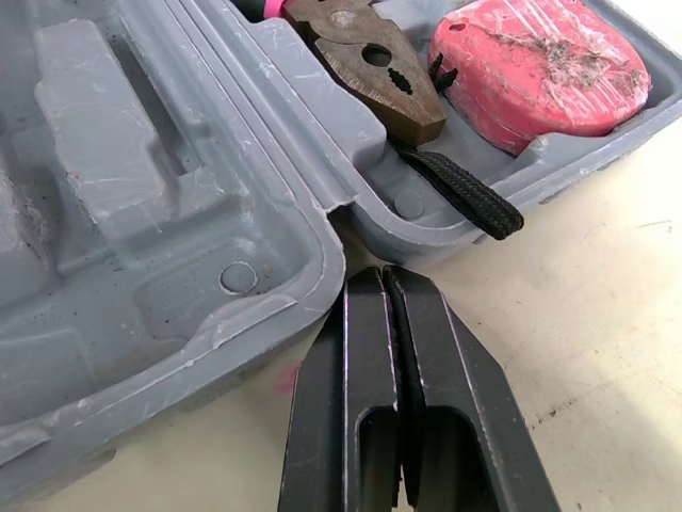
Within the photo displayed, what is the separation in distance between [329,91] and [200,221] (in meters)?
0.049

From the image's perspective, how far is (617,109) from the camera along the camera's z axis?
0.118 meters

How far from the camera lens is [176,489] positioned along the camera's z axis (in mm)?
84

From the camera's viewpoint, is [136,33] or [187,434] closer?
[187,434]

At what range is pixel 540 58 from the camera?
0.124 m

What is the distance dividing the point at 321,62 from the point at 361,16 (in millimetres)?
22

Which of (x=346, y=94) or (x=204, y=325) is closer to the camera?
(x=204, y=325)

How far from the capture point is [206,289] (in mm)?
93

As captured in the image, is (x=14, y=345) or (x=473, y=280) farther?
(x=473, y=280)

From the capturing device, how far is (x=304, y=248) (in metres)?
0.085

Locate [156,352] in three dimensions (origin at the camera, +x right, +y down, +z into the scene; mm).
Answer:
(-38, 20, 86)

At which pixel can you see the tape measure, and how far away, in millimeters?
(538, 69), 122 millimeters

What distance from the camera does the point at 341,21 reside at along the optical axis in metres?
0.123

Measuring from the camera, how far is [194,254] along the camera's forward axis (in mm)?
96

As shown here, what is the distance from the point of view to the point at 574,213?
0.409ft

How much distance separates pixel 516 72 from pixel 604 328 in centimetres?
7.8

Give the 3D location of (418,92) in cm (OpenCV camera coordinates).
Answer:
(2.2, -4.5, 11.4)

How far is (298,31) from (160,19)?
0.039 m
